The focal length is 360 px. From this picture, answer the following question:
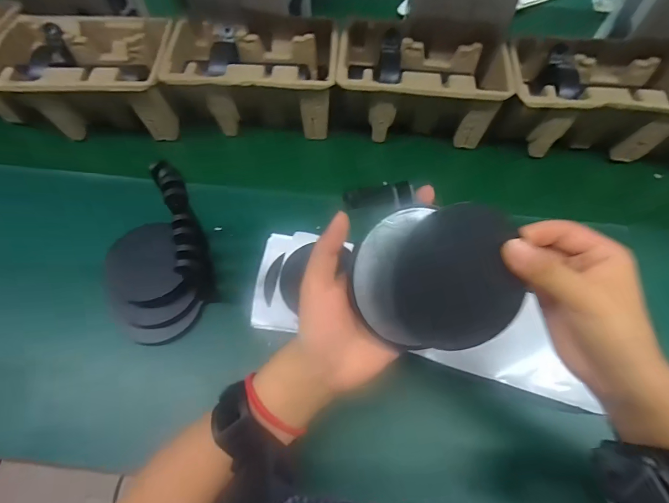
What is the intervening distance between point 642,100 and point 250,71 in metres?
0.487

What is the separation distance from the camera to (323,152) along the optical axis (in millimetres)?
620

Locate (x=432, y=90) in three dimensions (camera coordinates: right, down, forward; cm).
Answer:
(12.5, -20.4, 46.1)

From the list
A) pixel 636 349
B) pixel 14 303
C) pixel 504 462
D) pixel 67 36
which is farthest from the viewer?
pixel 14 303

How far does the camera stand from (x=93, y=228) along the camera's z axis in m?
0.839

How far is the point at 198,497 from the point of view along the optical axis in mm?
269

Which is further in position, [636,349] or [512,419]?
[512,419]

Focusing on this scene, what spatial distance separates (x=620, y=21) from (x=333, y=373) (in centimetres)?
67.7

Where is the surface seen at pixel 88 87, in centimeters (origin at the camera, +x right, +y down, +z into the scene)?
(-30.7, -20.5, 46.1)

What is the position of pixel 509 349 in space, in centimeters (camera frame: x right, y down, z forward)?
(18.3, 10.3, 37.4)

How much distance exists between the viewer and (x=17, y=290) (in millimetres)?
669

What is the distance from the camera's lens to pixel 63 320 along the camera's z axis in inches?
28.99

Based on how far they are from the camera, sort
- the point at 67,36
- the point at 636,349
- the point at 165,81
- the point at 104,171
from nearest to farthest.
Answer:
1. the point at 636,349
2. the point at 165,81
3. the point at 67,36
4. the point at 104,171

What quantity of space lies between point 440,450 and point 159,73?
58.0cm

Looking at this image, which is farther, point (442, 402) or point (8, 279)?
point (8, 279)

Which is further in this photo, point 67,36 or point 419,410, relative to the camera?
point 67,36

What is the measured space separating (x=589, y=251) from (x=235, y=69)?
44.8 cm

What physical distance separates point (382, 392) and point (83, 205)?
780 mm

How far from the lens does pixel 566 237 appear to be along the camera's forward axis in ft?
0.758

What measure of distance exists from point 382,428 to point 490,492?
0.132 metres

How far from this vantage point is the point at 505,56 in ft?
1.596

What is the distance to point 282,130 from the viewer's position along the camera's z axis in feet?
1.937

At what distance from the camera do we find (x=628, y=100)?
43.9 centimetres
